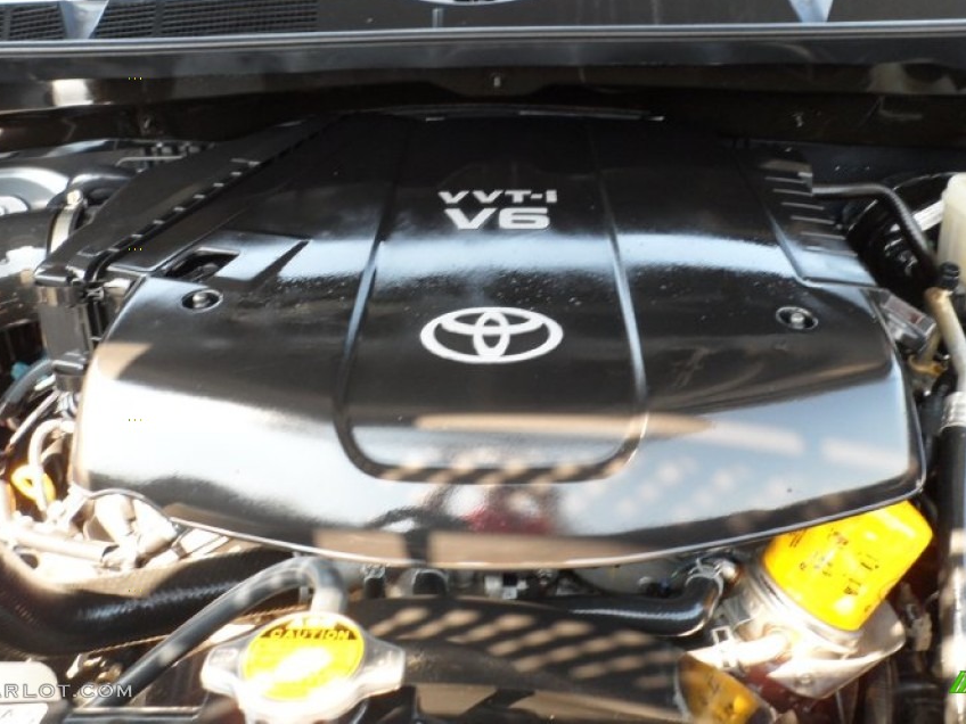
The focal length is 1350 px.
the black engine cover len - 61.0 centimeters
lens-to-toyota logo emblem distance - 96.9 centimeters
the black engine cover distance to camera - 95.8 centimeters
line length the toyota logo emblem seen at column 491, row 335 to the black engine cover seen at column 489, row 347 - 1.5 centimeters
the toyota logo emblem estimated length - 10.3 centimeters
